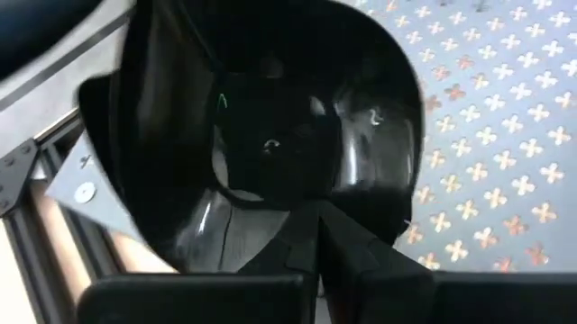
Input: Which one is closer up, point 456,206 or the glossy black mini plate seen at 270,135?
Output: Pretty sure it's point 456,206.
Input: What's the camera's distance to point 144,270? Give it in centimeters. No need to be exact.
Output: It's about 26 cm away.
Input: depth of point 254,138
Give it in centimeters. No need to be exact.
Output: Roughly 14 cm.
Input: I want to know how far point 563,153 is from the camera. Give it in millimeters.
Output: I'd say 112 mm.
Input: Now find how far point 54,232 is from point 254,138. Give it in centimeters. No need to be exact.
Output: Around 26 cm, point to point.
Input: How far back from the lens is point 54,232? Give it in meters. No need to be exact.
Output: Its depth is about 0.28 m.
